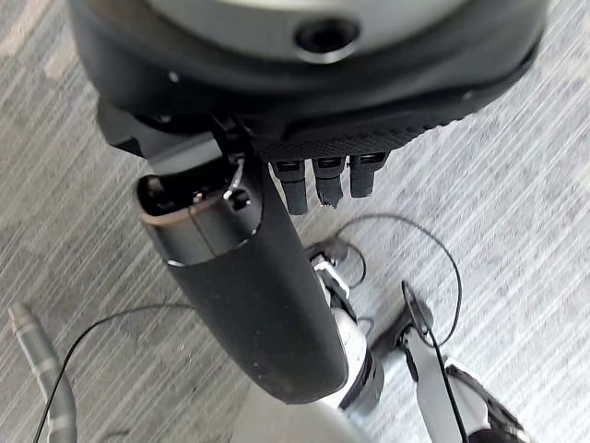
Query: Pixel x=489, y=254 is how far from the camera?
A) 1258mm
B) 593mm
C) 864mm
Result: B) 593mm
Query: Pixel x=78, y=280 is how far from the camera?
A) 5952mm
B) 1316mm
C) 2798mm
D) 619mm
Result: D) 619mm
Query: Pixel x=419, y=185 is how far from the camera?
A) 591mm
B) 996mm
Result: A) 591mm
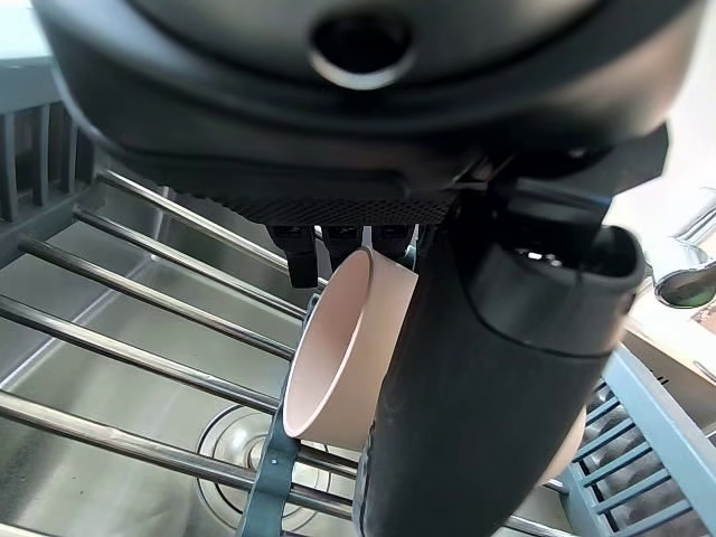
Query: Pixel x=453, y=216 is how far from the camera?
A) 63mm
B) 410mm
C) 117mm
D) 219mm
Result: A) 63mm
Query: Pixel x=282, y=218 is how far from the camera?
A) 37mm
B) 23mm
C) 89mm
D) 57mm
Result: C) 89mm
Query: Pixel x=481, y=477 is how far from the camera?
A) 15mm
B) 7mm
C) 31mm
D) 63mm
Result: D) 63mm
